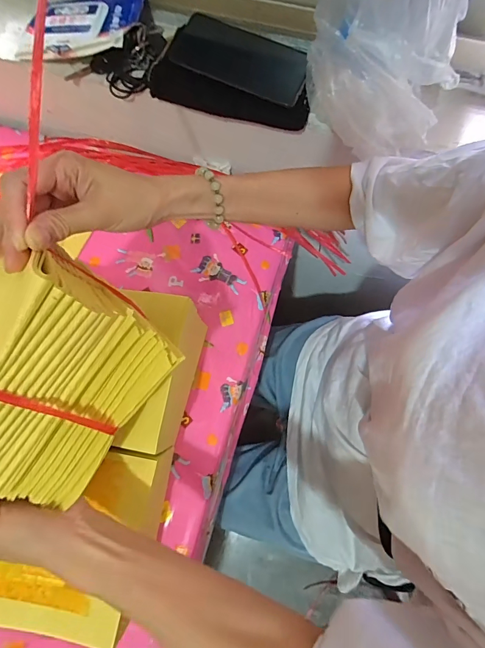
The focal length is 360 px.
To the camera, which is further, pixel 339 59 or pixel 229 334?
pixel 229 334

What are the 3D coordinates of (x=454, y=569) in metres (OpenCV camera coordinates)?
(0.127, 0.144, 0.224)

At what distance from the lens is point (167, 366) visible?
0.318m

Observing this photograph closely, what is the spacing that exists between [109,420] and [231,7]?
1.579 ft

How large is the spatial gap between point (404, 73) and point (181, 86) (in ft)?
0.847

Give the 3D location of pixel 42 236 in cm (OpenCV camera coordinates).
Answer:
(-13.3, -6.1, 24.8)

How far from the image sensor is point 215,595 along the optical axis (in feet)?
1.040

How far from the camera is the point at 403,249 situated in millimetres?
351

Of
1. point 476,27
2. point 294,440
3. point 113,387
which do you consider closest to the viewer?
point 113,387

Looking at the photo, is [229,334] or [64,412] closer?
[64,412]

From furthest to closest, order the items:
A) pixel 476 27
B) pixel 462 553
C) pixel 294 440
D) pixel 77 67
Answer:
1. pixel 294 440
2. pixel 77 67
3. pixel 476 27
4. pixel 462 553

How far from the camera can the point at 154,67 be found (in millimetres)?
423

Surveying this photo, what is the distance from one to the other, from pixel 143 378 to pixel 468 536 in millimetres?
248

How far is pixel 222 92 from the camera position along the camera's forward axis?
0.415 metres

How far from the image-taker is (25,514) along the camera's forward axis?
314 mm

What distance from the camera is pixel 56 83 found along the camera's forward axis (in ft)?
1.618

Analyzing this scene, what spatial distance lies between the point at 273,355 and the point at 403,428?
0.388m

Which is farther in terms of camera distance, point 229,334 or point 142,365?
point 229,334

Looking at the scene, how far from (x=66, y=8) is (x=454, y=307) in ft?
1.915

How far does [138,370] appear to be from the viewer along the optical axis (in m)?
0.313

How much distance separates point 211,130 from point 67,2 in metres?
0.242

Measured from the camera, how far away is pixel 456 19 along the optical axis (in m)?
0.298

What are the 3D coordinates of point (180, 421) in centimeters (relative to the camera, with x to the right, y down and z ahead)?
(-7.8, 12.2, 49.1)
